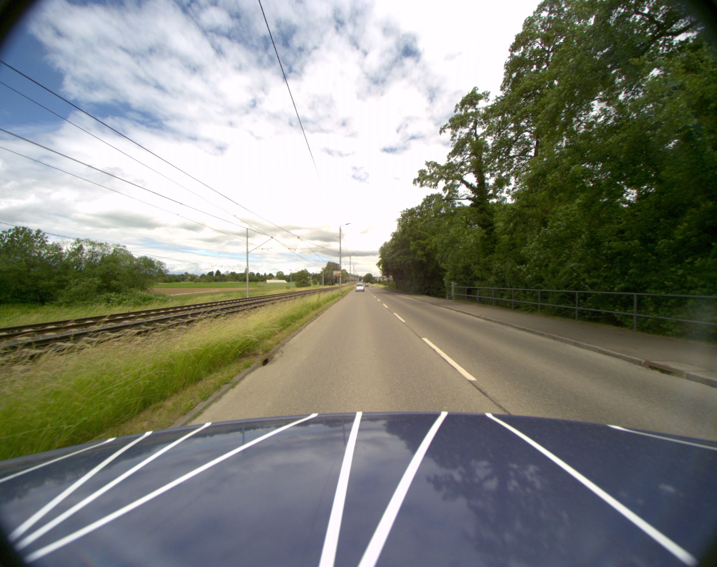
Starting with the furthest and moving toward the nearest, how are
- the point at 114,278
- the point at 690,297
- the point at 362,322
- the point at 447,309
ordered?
1. the point at 114,278
2. the point at 447,309
3. the point at 362,322
4. the point at 690,297

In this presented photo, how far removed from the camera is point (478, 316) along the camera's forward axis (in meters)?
12.2

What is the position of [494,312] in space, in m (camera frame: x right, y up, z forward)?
(7.34, -1.42, 13.78)

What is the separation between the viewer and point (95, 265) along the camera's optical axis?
33351 mm

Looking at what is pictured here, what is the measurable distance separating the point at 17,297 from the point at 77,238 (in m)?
9.08

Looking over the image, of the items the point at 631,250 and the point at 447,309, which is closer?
the point at 631,250

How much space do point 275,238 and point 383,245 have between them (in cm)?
1617

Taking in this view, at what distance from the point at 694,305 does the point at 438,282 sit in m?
27.7

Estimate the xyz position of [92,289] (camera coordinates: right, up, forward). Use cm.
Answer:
(-3246, -36, 3053)

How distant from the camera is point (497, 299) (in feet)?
50.7

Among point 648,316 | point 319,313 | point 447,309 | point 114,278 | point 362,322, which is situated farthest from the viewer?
point 114,278

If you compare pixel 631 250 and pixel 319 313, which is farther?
pixel 319 313

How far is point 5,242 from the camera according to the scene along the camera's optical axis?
2869cm

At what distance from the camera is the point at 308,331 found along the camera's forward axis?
8.36m

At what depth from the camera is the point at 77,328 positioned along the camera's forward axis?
32.7 ft

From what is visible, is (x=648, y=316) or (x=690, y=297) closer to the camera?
(x=690, y=297)

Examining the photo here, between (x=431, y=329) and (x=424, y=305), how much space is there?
10295 millimetres

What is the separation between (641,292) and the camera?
7.45 metres

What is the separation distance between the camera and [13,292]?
97.7ft

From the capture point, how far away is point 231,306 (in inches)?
730

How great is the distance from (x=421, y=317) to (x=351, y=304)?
7.75 m

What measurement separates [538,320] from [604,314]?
7.39 feet

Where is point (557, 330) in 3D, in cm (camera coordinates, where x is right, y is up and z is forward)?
(672, -151, 856)
